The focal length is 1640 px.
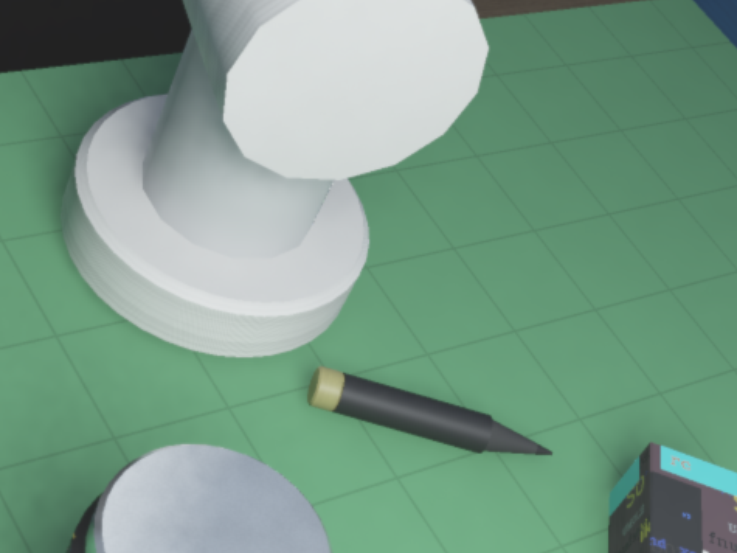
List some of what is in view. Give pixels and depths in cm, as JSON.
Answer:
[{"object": "marker", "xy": [415, 413], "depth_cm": 69.5}]

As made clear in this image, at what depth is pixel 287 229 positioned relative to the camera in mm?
688

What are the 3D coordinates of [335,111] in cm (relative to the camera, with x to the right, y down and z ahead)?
(-1.2, -6.2, 61.6)

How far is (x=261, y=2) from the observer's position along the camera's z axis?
0.577 metres

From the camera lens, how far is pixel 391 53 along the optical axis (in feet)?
1.972

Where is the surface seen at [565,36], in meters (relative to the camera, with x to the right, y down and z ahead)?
(0.116, -0.141, 0.969)

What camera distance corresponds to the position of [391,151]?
64.2cm

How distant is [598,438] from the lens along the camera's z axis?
74.8 cm

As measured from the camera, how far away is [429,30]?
59.8cm

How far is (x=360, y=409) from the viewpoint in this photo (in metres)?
0.691

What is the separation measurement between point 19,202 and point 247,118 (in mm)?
157

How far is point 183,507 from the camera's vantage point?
512 millimetres
